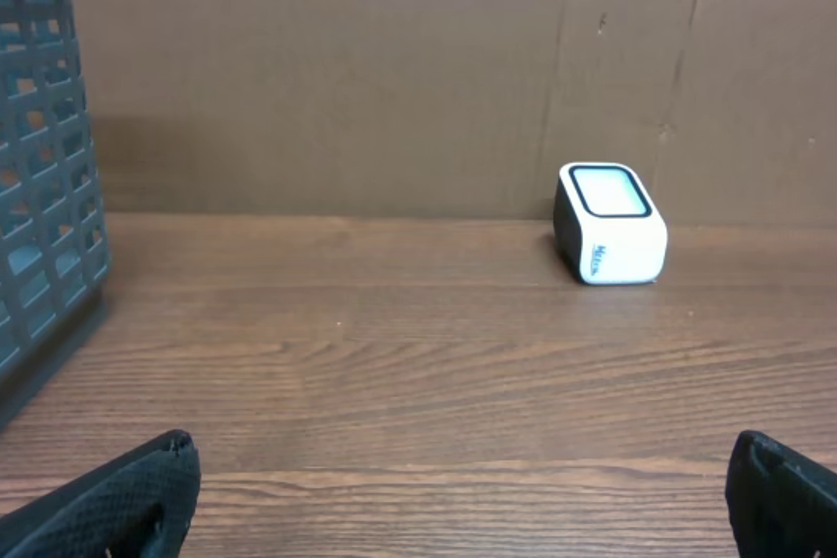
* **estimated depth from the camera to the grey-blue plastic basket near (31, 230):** 30 centimeters
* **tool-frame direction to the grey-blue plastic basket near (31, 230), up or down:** Down
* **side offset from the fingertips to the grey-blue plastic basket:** Left: 25 centimeters
